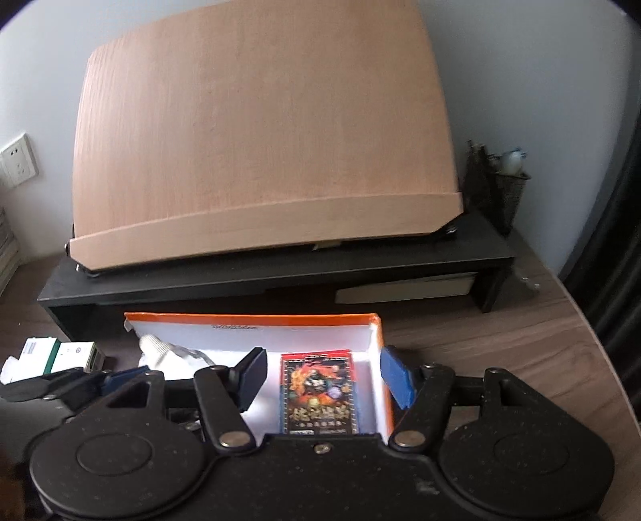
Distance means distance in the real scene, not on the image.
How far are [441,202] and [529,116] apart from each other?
29.8 centimetres

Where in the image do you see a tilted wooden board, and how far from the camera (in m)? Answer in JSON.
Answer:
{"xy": [261, 136], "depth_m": 0.225}

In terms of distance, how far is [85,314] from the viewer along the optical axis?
0.280 m

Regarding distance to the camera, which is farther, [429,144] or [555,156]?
[555,156]

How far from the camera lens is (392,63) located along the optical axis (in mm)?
217

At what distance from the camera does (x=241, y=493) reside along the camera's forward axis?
0.041 m

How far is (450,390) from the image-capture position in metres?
0.078

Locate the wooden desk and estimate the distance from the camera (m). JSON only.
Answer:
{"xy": [501, 345], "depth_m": 0.245}

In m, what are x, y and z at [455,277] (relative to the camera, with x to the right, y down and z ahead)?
(0.128, -0.004, 0.270)

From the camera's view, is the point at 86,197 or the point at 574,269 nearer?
the point at 86,197

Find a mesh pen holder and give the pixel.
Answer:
(499, 188)

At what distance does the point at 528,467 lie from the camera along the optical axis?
0.040 m

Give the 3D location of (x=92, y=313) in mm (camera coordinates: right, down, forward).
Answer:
(-287, 40, 292)

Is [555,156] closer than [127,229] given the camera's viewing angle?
No

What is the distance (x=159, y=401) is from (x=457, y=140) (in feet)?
1.423

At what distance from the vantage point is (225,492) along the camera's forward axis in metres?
0.041

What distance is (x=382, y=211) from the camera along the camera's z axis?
0.744ft

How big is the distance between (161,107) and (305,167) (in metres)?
0.153

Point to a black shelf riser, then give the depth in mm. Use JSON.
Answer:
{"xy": [281, 277], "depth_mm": 217}

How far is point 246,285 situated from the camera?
8.61 inches

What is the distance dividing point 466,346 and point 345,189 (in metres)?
0.176
